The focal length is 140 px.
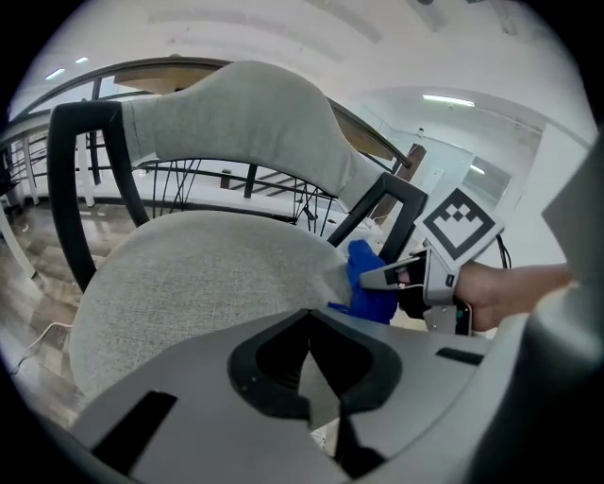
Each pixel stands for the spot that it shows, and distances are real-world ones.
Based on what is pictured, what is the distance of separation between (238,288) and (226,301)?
0.067 feet

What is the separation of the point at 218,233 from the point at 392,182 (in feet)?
1.06

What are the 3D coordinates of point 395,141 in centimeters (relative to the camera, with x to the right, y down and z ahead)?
(257.0, -279.2, 310.3)

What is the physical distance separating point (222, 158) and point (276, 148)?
13.4 cm

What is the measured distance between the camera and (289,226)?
32.7cm

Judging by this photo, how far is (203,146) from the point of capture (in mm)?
235

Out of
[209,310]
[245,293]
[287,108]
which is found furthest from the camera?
[287,108]

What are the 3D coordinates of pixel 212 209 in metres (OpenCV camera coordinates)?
(-0.655, -0.229, 0.916)

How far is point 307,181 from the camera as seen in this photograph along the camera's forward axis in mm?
358

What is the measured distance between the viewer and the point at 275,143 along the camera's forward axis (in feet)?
1.01

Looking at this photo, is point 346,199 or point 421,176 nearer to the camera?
point 346,199

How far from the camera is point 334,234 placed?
36.7 cm

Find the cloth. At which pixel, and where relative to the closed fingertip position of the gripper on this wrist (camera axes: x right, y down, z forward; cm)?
(374,305), offset (8.8, 3.4, 6.3)

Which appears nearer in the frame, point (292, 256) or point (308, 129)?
point (292, 256)

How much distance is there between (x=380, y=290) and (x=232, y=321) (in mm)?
186

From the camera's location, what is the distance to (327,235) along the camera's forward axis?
0.84 meters

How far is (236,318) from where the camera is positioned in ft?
0.40

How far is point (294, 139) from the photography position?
0.31 metres
